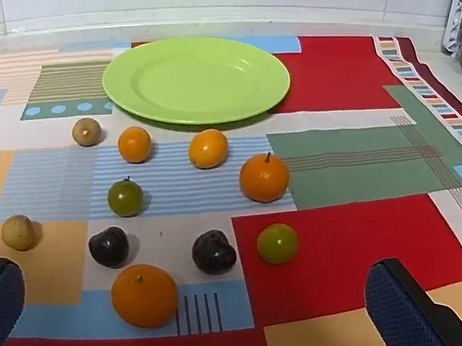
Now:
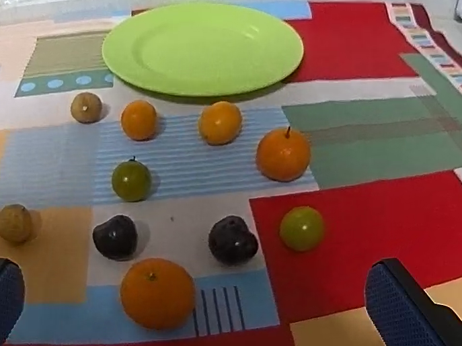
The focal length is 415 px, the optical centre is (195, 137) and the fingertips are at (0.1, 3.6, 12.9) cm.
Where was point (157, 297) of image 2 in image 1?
[145, 299]
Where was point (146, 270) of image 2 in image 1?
[135, 274]
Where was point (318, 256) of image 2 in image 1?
[292, 269]
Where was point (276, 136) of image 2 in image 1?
[256, 161]
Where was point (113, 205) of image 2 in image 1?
[108, 219]
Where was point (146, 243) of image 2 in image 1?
[136, 253]
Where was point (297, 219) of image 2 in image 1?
[273, 234]
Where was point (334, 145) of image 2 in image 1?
[313, 170]
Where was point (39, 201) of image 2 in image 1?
[40, 214]
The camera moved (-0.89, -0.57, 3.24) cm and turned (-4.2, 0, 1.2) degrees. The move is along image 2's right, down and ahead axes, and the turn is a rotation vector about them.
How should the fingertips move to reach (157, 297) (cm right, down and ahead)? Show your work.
Same point in image 1: (145, 299)
Lens distortion: large, but it has little effect on this depth
Corrected for the turn = (145, 299) rotated by (4.2, 0, -1.2) degrees = (149, 266)
Shift in y = 266 - 297 = -31 px
Pixels from centre = 266 - 137 = 129 px
Depth = (focal length × move down - pixels from centre × move ahead) / shift = (415 × (-0.57) - 129 × 3.24) / (-31) = (-236.55 - 417.96) / (-31) = -654.51 / (-31) = 21.1 cm
Right of the camera ≈ -2.0 cm
Down from the camera ≈ 8.6 cm
Offset = (right, down, depth) - fingertips = (-2.0, 8.6, 21.1) - (0.1, 3.6, 12.9) = (-2.1, 5.0, 8.2) cm
Is that point where the fingertips would close? no
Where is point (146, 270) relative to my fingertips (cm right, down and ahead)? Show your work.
Same point in image 1: (135, 274)
Lens distortion: small
Corrected for the turn = (135, 274) rotated by (4.2, 0, -1.2) degrees = (139, 242)
Shift in y = 242 - 270 = -28 px
Pixels from centre = 242 - 137 = 105 px
Depth = (focal length × move down - pixels from centre × move ahead) / shift = (415 × (-0.57) - 105 × 3.24) / (-28) = (-236.55 - 340.2) / (-28) = -576.75 / (-28) = 20.6 cm
Right of the camera ≈ -2.5 cm
Down from the camera ≈ 6.9 cm
Offset = (right, down, depth) - fingertips = (-2.5, 6.9, 20.6) - (0.1, 3.6, 12.9) = (-2.6, 3.3, 7.7) cm
Is that point where the fingertips would close? no
